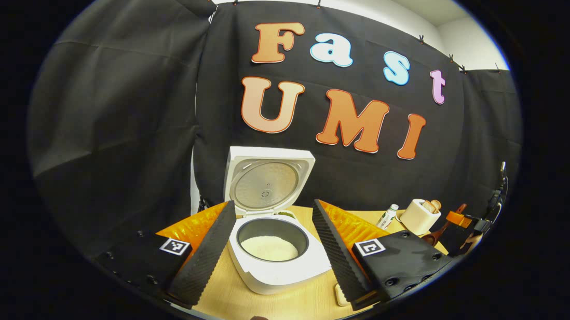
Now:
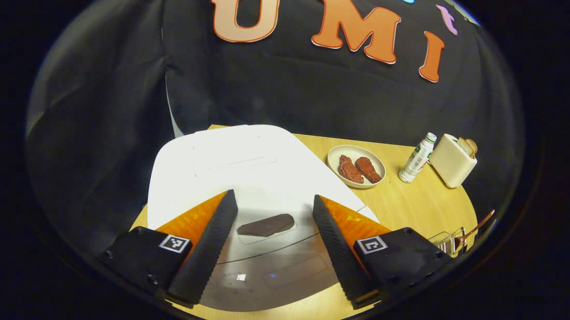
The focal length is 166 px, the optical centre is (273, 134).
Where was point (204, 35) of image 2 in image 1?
[235, 118]
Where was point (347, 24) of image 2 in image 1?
[344, 123]
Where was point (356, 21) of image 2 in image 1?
[352, 118]
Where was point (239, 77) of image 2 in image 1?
hidden
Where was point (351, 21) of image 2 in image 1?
[348, 119]
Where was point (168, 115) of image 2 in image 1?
[191, 177]
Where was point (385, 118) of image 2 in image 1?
[365, 192]
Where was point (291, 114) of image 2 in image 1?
hidden
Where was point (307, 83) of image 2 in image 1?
hidden
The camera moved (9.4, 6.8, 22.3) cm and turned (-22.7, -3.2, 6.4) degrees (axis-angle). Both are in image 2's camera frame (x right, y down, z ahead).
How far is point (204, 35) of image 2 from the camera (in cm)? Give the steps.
Match in image 1: (235, 118)
Lens distortion: too large to triangulate
Depth ≈ 49.8 cm
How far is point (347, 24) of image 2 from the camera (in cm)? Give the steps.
Match in image 1: (344, 123)
Lens distortion: too large to triangulate
Depth ≈ 41.6 cm
